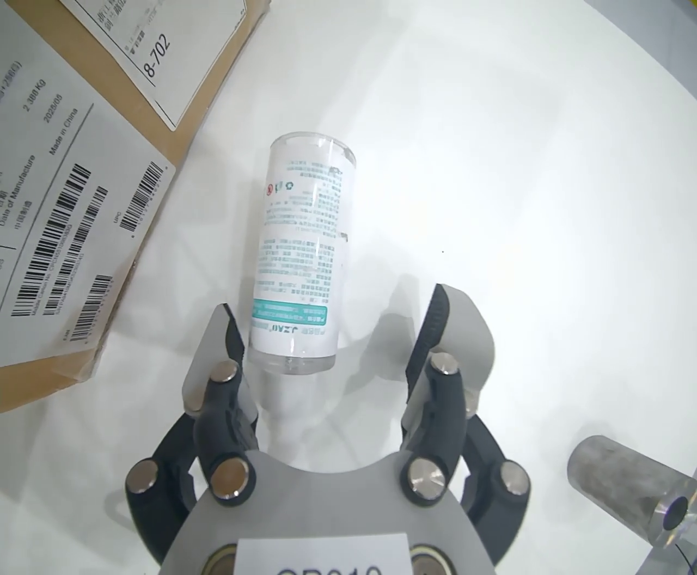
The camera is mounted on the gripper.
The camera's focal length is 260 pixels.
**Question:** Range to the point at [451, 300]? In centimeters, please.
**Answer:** 9.8

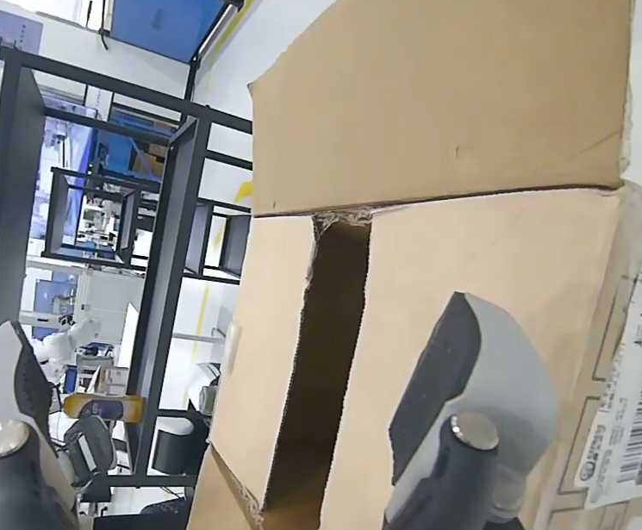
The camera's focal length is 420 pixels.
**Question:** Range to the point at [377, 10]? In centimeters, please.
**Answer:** 22.1

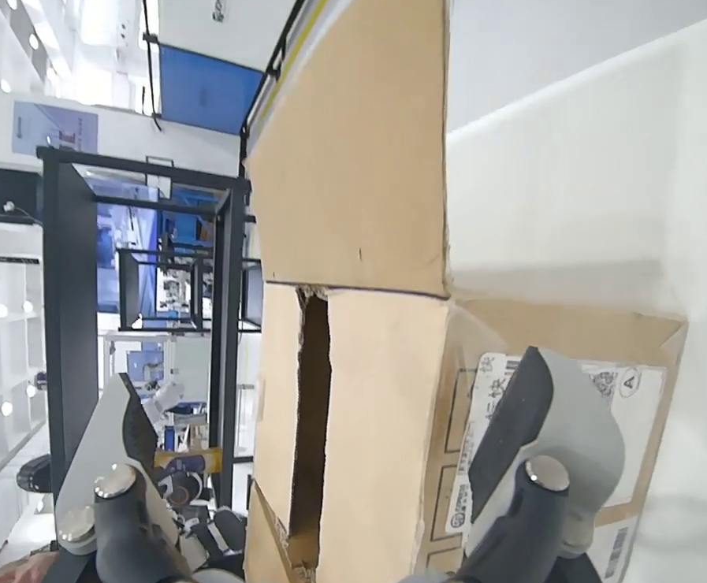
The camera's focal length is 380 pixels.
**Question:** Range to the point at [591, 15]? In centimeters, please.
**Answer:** 92.1

